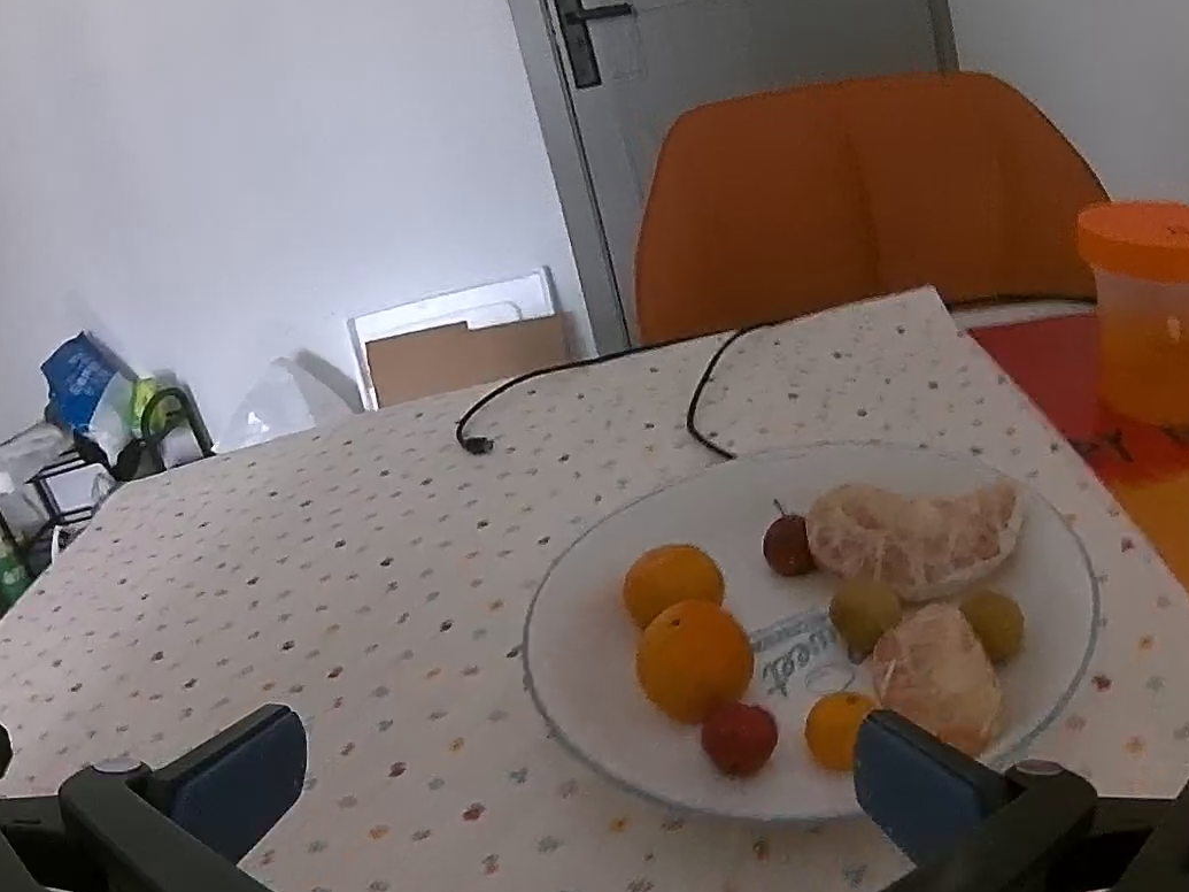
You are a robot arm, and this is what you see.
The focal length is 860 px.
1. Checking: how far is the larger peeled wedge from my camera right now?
31.5 cm
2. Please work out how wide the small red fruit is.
2.5 cm
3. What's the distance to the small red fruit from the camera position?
26.7 cm
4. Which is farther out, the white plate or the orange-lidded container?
the orange-lidded container
